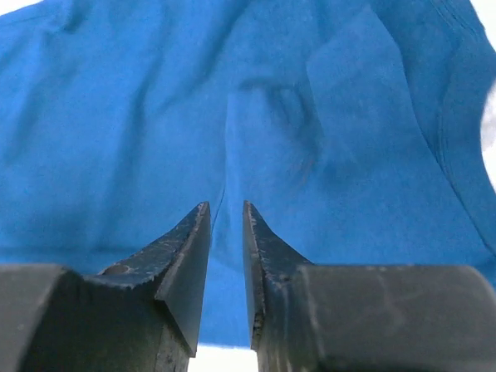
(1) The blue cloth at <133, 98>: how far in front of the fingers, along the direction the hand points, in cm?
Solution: 12.6 centimeters
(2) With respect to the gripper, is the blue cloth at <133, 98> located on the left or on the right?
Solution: left
